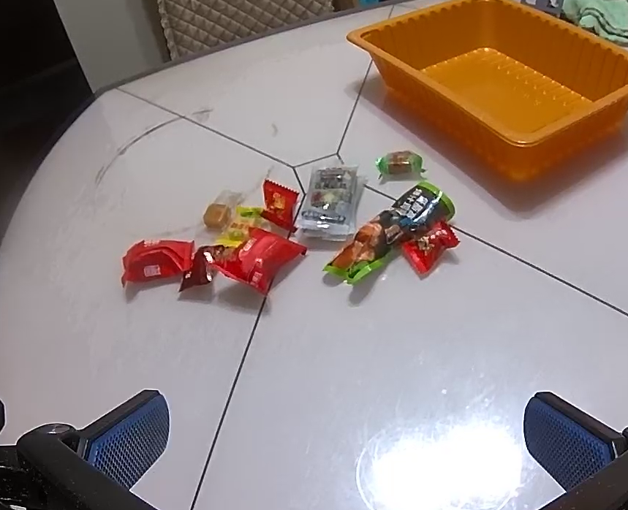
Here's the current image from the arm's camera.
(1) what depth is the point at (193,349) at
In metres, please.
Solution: 0.401 metres
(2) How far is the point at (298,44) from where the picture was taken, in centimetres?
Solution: 72.4 centimetres
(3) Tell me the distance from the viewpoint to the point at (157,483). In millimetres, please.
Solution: 330 millimetres
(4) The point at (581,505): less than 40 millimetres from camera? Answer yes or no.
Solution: No
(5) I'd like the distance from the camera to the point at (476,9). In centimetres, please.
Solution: 60.5 centimetres
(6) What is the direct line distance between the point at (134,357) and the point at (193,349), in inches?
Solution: 2.0 inches
